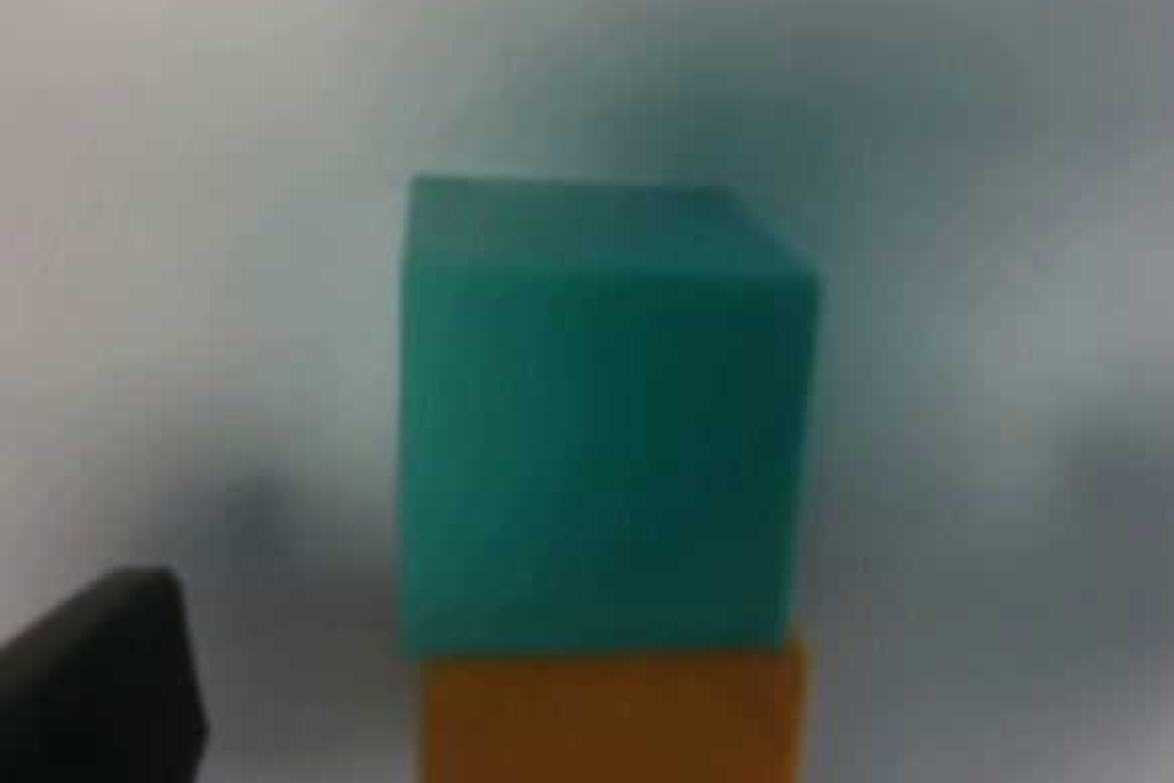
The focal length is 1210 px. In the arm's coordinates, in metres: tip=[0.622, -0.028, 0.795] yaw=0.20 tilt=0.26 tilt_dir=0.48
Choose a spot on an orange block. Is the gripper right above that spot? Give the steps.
Orange block: at (707, 717)
Going straight down, the gripper lands at: (688, 617)
Gap right in the image: about 0.002 m
Gap up in the image: about -0.012 m
Image right, in the arm's axes = (cos(yaw), sin(yaw)) = (cos(0.20), sin(0.20)) = (0.980, 0.199)
Image up, in the arm's axes = (-sin(yaw), cos(yaw)) = (-0.199, 0.980)
Move = gap right * image right + gap up * image up = 0.002 * (0.980, 0.199) + (-0.012) * (-0.199, 0.980) = (0.004, -0.011) m
New position = tip + move = (0.622, -0.028) + (0.004, -0.011) = (0.626, -0.039) m
Length of the move = sqrt(0.004^2 + (-0.011)^2) = 0.012 m
Lined up (within 0.02 m)? 0.012 < 0.02, so yes
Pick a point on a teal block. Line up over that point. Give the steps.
Teal block: at (612, 340)
Going straight down, the gripper lands at: (688, 617)
Gap right in the image: about -0.007 m
Gap up in the image: about 0.029 m
Image right, in the arm's axes = (cos(yaw), sin(yaw)) = (cos(0.20), sin(0.20)) = (0.980, 0.199)
Image up, in the arm's axes = (-sin(yaw), cos(yaw)) = (-0.199, 0.980)
Move = gap right * image right + gap up * image up = -0.007 * (0.980, 0.199) + 0.029 * (-0.199, 0.980) = (-0.013, 0.027) m
New position = tip + move = (0.622, -0.028) + (-0.013, 0.027) = (0.609, -0.001) m
Length of the move = sqrt((-0.013)^2 + 0.027^2) = 0.030 m
Already lined up (within 0.02 m)? 0.030 >= 0.02, so no
